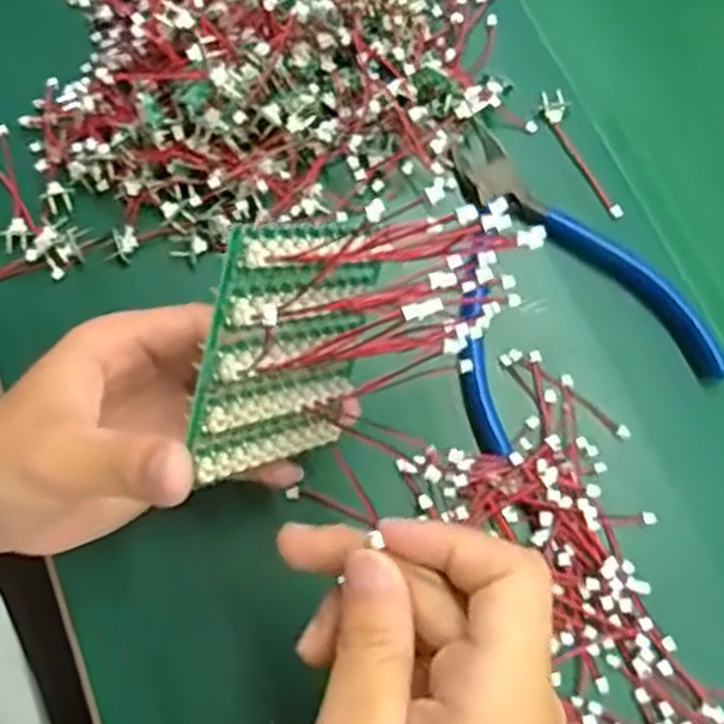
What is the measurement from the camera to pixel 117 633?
0.334 metres

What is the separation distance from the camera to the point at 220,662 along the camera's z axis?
334mm

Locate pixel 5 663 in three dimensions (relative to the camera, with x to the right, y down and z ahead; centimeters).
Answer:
(-20.1, 17.0, 45.3)

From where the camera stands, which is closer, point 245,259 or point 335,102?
point 245,259

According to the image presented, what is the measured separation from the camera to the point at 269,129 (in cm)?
37.0

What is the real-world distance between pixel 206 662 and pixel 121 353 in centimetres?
13.4

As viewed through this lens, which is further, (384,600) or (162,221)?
(162,221)

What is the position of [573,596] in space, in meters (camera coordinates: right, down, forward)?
(0.081, 0.091, 0.332)

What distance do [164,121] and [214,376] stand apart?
16.7 cm

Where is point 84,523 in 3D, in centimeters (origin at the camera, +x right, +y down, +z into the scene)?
(-10.5, 6.1, 30.7)

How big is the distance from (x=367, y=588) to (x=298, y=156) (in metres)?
0.214

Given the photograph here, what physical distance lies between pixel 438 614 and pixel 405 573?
0.047 feet

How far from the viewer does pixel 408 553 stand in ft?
0.788

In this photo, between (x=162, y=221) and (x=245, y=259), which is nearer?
(x=245, y=259)

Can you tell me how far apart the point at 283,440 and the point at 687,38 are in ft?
3.024

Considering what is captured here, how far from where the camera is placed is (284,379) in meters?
0.283

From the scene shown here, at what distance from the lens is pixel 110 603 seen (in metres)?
0.334

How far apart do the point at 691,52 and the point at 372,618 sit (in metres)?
0.971

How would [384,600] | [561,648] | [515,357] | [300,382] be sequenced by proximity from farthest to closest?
[515,357] > [561,648] > [300,382] > [384,600]

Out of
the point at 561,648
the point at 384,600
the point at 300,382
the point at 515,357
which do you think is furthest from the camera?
the point at 515,357

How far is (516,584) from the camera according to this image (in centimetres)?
22.3

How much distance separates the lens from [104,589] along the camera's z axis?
33.4 cm

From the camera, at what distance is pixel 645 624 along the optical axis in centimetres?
32.7
